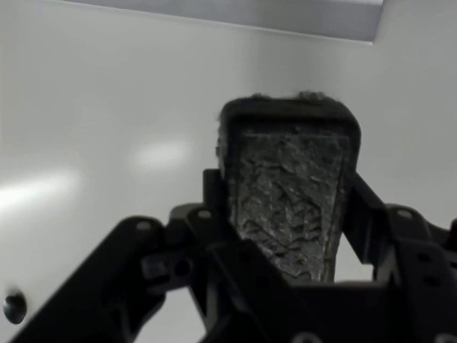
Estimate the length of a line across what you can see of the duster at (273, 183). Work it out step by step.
True span ≈ 4.5 cm
Edges: (222, 178), (348, 192)
Apparent span = sqrt((348 - 222)^2 + (192 - 178)^2) = 127 px
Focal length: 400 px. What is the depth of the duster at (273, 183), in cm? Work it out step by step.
Distance = focal length * true span / apparent span = 400 * 4.5 / 127 = 14.2 cm
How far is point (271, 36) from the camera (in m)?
0.27
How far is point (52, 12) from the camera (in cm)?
35.4
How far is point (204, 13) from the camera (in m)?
0.29
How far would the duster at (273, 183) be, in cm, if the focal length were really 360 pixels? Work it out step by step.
Distance = focal length * true span / apparent span = 360 * 4.5 / 127 = 12.8 cm
